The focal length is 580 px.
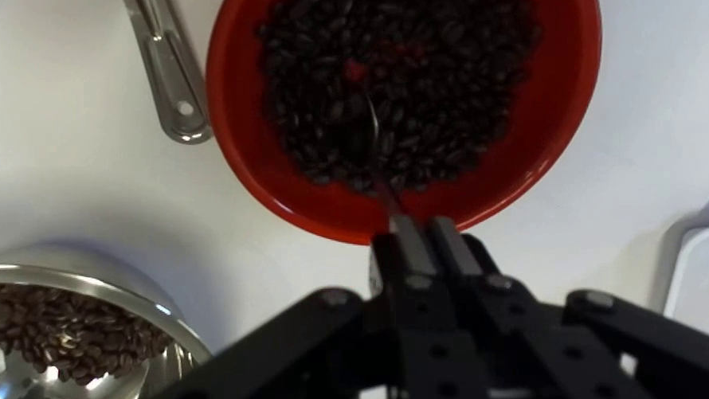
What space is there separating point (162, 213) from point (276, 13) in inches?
5.34

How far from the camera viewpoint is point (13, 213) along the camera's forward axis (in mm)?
313

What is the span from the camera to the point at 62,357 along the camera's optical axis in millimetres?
363

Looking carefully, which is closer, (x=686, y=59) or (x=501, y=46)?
(x=501, y=46)

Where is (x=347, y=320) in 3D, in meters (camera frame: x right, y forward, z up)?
(-0.001, 0.115, -0.024)

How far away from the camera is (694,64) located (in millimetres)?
314

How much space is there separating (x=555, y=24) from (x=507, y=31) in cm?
2.2

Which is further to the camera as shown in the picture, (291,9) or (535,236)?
(535,236)

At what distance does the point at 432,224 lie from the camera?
0.168 meters

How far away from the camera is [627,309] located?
124 mm

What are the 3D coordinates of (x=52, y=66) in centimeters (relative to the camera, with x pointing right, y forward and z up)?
(-14.6, 27.2, 6.4)

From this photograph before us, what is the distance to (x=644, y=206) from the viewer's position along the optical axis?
360mm

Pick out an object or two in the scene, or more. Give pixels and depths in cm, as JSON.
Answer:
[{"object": "dark beans", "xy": [440, 64], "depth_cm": 27.6}, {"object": "red bowl", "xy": [567, 47], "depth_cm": 25.2}]

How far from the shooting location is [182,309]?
36.2 cm

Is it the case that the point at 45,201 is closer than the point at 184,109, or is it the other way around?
the point at 184,109

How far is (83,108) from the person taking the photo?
0.936 ft

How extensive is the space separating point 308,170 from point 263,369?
7.59 inches

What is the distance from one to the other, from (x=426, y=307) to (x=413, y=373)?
0.090 feet
